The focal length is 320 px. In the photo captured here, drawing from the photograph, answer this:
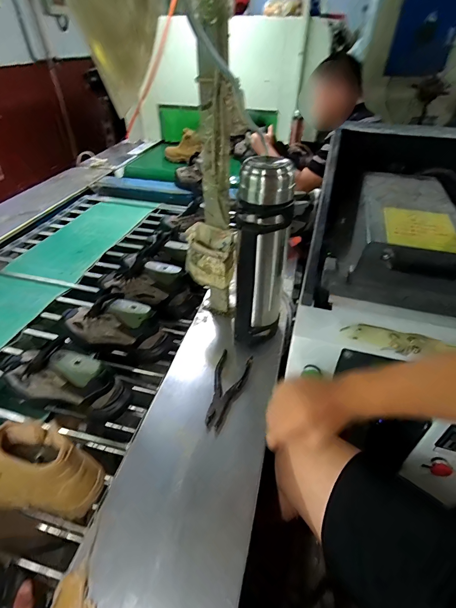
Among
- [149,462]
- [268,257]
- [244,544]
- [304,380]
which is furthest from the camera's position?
[268,257]

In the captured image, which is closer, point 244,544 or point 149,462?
point 244,544

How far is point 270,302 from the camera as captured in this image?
78.4 cm

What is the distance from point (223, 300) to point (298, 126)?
161.6 cm

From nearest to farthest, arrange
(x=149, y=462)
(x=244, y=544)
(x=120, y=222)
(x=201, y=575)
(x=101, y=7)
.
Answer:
(x=101, y=7), (x=201, y=575), (x=244, y=544), (x=149, y=462), (x=120, y=222)

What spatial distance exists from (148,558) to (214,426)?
0.729ft

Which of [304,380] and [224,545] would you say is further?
[224,545]

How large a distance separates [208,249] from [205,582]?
0.585m

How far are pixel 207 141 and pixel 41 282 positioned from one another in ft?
2.537

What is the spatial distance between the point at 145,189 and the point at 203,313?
3.911ft

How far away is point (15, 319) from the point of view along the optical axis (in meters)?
0.897

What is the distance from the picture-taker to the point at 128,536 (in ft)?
1.564

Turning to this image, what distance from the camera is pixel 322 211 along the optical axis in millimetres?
779

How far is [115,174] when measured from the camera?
1897 millimetres

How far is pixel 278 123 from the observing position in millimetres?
2205

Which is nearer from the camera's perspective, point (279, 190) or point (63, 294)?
point (279, 190)

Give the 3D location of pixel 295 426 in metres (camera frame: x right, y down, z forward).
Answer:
(0.081, 0.149, 0.389)

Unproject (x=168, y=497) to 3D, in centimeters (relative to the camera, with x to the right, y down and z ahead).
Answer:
(-9.7, 31.5, 52.5)

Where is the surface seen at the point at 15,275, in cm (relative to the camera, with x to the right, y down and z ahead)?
(-72.5, -9.8, 109.4)

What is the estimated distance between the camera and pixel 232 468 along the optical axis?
0.584 meters

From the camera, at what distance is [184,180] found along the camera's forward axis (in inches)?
62.82

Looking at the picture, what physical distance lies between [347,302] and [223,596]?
0.517m

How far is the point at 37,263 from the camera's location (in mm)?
1204
